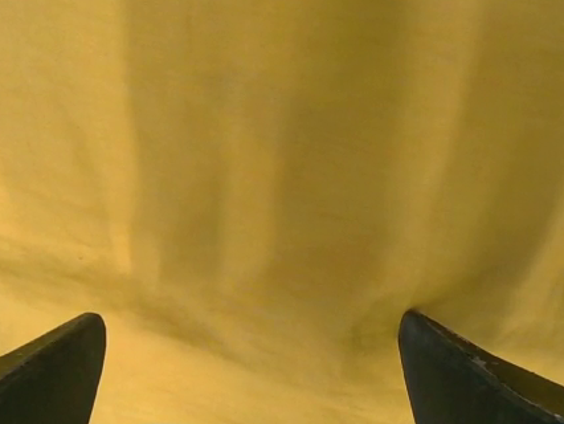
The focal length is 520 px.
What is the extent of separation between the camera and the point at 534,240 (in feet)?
0.41

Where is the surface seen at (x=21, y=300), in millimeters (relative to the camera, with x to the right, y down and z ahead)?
(-93, 32, 180)

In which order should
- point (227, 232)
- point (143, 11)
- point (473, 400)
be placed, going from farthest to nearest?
1. point (227, 232)
2. point (143, 11)
3. point (473, 400)

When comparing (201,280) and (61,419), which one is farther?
(201,280)

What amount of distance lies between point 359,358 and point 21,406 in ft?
0.32

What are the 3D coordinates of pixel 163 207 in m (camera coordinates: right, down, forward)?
(-0.033, -0.001, 0.145)

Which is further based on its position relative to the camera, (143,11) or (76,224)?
(76,224)

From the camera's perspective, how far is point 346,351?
15.5 cm

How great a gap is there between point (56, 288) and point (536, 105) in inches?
5.97

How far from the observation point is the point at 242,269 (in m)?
0.15

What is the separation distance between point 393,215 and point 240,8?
6.0cm

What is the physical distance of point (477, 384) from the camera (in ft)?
0.32

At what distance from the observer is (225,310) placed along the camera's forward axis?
0.521 ft

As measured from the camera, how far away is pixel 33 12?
0.413 ft

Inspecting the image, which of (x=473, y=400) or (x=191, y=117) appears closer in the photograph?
(x=473, y=400)

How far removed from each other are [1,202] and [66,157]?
0.108 feet

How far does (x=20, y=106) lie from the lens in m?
0.14

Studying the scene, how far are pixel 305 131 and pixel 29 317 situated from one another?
0.421ft

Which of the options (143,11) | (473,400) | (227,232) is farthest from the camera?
(227,232)

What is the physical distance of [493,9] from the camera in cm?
10.3

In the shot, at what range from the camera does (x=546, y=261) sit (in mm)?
125

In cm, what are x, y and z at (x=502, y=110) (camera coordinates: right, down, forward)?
(4.6, -2.1, 11.2)

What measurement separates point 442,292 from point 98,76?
0.10 meters
